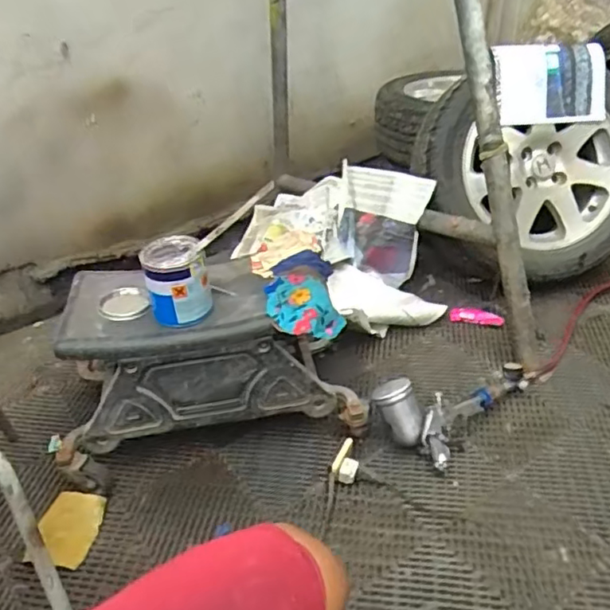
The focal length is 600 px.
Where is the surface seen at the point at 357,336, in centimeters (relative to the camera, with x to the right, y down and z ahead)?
(12.5, 7.4, 141.8)

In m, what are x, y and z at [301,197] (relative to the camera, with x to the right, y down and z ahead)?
(-0.010, -0.303, 1.704)

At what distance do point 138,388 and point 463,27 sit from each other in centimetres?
88.1

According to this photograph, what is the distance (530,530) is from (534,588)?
100 millimetres

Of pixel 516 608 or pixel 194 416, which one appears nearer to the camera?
pixel 516 608

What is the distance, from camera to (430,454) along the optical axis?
3.619 feet

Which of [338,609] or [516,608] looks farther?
[516,608]

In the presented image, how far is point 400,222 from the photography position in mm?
1454

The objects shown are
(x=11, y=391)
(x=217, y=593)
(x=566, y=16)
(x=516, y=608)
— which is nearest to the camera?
(x=217, y=593)

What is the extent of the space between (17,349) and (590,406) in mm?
1336

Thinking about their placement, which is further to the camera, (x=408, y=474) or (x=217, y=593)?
(x=408, y=474)

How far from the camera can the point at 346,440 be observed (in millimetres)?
1128

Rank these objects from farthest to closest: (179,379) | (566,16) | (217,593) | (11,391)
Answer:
(566,16) → (11,391) → (179,379) → (217,593)

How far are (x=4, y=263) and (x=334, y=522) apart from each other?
121.8 centimetres

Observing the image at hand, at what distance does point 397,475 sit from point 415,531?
0.114 m

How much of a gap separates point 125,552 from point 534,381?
875mm

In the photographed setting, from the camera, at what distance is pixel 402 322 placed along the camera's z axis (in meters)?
1.438

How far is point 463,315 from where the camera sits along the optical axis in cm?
149.4

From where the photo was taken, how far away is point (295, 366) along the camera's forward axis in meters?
1.075

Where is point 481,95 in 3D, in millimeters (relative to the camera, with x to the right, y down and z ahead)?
(339, -404, 1158)

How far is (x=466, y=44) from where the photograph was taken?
1.128 metres

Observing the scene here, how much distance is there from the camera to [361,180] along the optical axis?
1.565 meters

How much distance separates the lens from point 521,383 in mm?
1229
